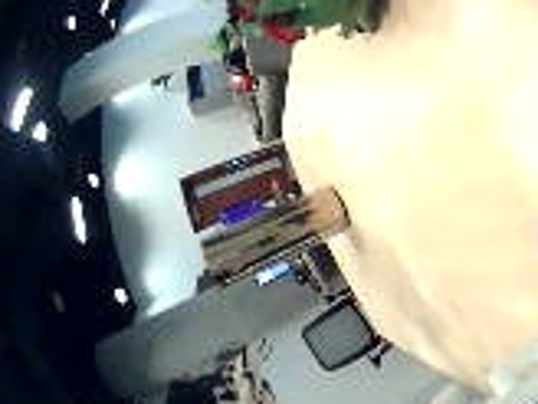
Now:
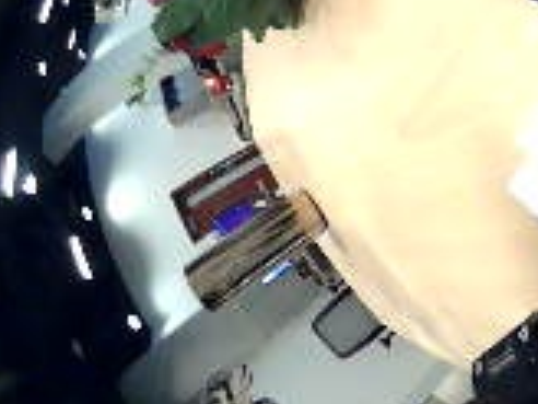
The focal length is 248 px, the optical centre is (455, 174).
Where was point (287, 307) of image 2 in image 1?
[278, 310]
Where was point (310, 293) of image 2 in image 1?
[304, 300]
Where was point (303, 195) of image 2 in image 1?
[330, 192]
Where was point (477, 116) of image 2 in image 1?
[528, 123]
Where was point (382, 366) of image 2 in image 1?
[369, 382]
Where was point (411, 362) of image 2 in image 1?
[403, 380]
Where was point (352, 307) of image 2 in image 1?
[347, 319]
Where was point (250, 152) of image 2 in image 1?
[270, 153]
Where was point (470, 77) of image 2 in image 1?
[527, 93]
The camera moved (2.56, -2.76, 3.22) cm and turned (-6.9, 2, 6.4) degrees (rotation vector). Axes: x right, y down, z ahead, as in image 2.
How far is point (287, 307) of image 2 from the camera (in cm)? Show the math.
Match in image 1: (278, 310)
Lens distortion: too large to triangulate
Depth ≈ 187.9 cm
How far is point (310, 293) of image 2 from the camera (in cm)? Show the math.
Match in image 1: (304, 300)
Lens distortion: too large to triangulate
Depth ≈ 205.2 cm
